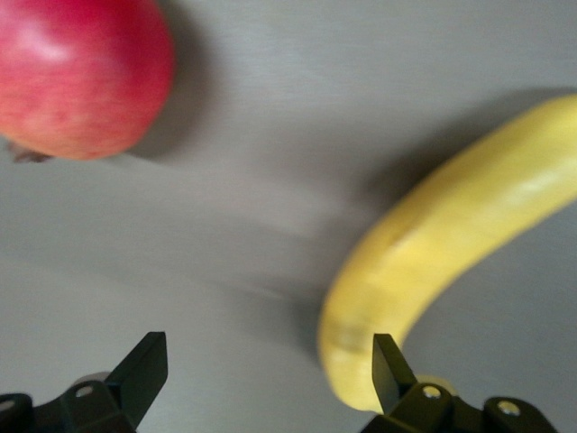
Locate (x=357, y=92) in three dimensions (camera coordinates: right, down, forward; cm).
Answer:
(3.1, -5.9, 16.1)

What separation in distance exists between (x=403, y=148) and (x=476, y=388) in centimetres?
14.4

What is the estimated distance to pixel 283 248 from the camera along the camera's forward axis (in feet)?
0.625

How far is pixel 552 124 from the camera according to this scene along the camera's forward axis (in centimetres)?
12.7

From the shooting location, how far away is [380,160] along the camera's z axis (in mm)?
169

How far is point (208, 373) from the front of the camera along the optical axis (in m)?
0.224

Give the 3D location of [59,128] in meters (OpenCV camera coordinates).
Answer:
(-0.080, -0.032, 0.119)

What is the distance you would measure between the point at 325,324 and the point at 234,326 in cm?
6.6

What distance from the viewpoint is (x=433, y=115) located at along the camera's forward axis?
0.159 metres

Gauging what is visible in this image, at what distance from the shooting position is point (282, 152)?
0.175 metres

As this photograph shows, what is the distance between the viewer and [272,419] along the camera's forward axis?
22.7 centimetres

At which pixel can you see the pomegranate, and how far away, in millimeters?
[81,78], 112 millimeters

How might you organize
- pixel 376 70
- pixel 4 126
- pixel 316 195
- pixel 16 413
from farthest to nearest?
pixel 316 195, pixel 376 70, pixel 4 126, pixel 16 413

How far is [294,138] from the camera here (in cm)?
17.2

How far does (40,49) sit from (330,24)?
11.2 centimetres

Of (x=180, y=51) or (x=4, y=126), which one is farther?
(x=180, y=51)

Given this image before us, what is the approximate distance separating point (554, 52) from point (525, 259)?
9.4 centimetres

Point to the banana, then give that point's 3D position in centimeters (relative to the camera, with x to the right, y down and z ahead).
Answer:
[434,262], at (5.8, 1.7, 14.1)
